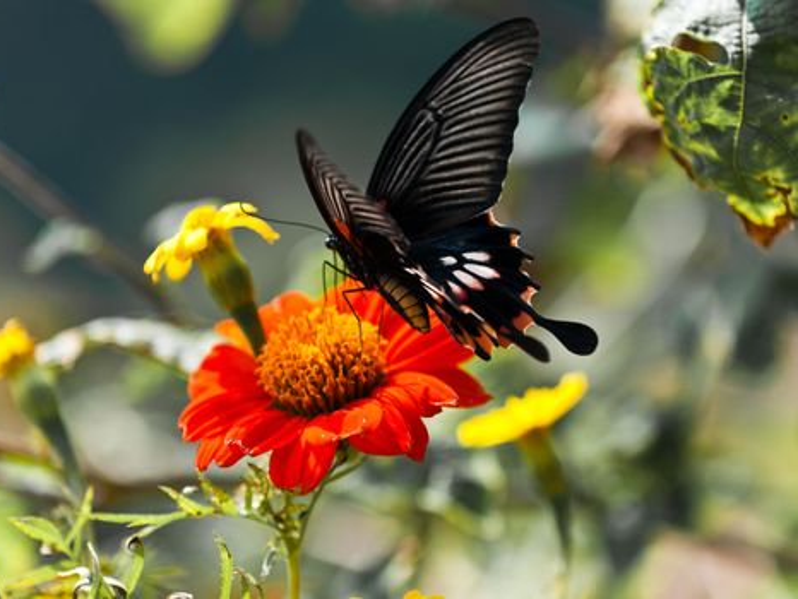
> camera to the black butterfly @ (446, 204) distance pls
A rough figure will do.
432 mm
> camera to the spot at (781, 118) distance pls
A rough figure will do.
410 mm
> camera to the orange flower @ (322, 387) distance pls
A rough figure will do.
407 mm
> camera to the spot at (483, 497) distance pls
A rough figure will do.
528 mm
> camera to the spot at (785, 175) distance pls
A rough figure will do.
416 mm
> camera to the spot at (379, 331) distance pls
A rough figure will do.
413 mm
